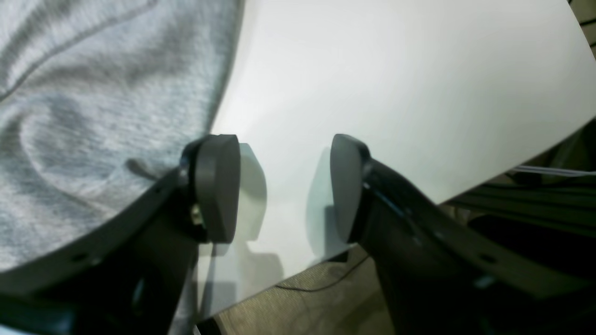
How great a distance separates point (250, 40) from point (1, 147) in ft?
0.444

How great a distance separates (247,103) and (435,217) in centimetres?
10.3

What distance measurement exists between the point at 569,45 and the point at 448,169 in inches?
3.98

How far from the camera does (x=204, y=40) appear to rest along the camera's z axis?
0.130m

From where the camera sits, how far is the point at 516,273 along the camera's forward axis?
0.048 metres

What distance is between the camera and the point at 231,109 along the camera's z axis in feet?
0.436

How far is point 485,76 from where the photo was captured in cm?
14.0

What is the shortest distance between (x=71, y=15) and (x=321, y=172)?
0.149 m

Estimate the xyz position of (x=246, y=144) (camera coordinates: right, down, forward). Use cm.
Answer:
(-2.7, -1.2, 13.4)

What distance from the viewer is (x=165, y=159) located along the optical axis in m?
0.130

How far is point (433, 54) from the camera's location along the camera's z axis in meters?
0.138

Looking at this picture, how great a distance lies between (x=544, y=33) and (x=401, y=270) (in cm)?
16.8

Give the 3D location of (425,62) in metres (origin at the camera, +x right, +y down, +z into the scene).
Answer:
(0.070, -0.057, 0.138)

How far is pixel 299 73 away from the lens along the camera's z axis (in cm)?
13.4

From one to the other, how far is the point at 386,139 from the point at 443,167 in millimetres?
35

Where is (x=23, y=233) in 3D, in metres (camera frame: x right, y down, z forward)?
(-0.135, 0.032, 0.123)

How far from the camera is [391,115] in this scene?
138mm

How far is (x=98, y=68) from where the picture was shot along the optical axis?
127 mm
